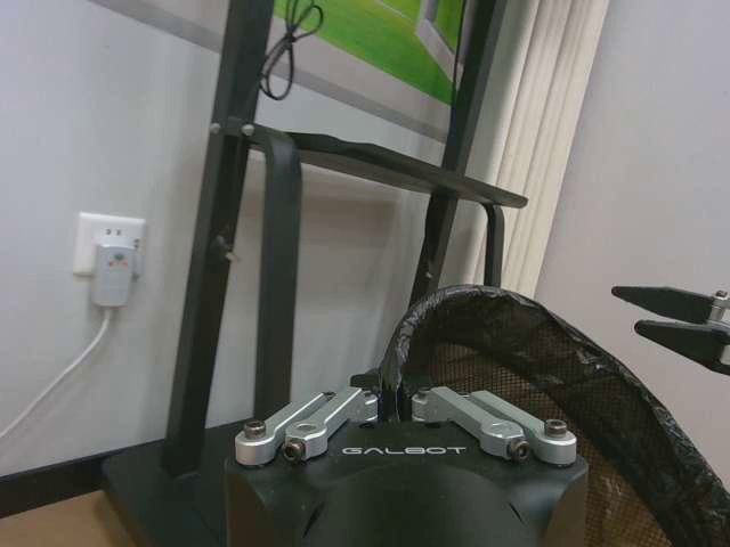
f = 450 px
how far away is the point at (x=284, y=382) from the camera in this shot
511 millimeters
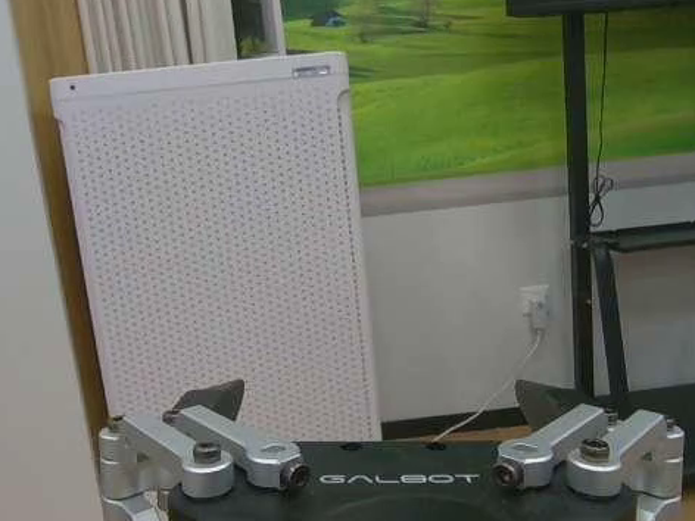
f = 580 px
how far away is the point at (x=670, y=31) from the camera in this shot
1585 millimeters
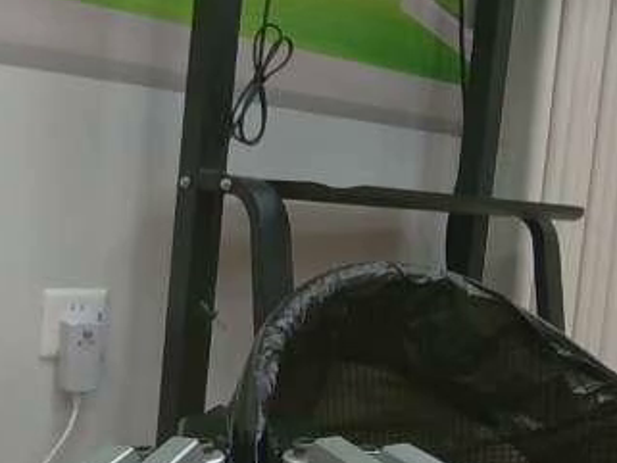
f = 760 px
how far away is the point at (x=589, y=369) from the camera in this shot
306 millimeters
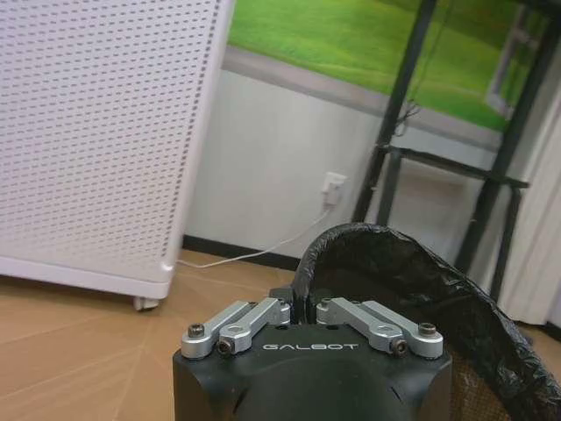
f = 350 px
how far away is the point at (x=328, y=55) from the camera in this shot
1262 millimeters
